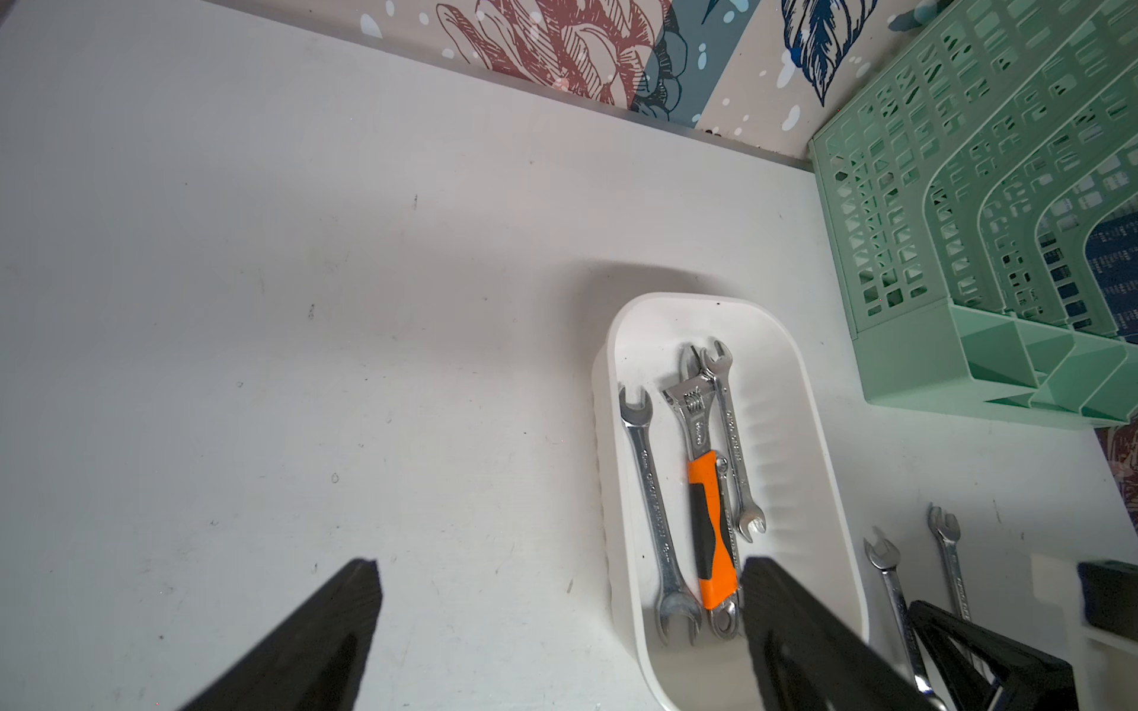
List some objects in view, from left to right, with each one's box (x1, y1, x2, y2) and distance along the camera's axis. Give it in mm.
white plastic tray: [592, 293, 868, 711]; 312 mm
silver wrench: [619, 387, 702, 645]; 288 mm
orange black adjustable wrench: [663, 349, 739, 639]; 341 mm
silver wrench: [700, 340, 766, 542]; 321 mm
silver wrench: [928, 504, 982, 668]; 371 mm

